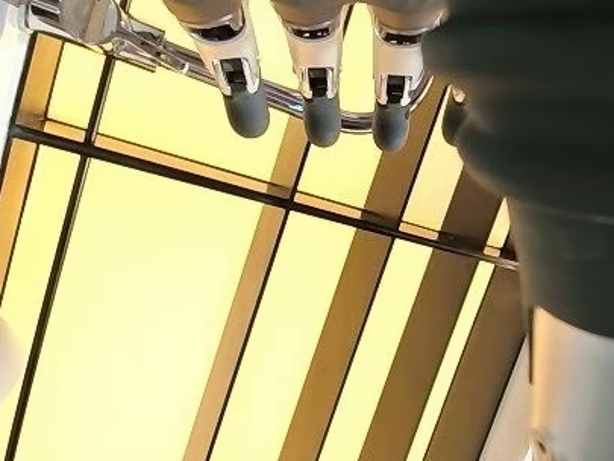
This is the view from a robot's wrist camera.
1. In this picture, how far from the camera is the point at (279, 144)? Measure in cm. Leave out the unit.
105.6
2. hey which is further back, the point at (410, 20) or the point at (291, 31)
point at (291, 31)
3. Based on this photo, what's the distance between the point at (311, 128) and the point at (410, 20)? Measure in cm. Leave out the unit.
8.9
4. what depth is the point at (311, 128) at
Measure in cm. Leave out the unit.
20.7
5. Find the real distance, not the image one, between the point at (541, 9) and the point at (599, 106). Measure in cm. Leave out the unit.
1.3
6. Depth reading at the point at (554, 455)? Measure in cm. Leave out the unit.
7.5
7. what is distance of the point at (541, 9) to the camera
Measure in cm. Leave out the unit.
5.0
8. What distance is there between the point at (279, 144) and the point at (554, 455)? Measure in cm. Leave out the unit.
101.1
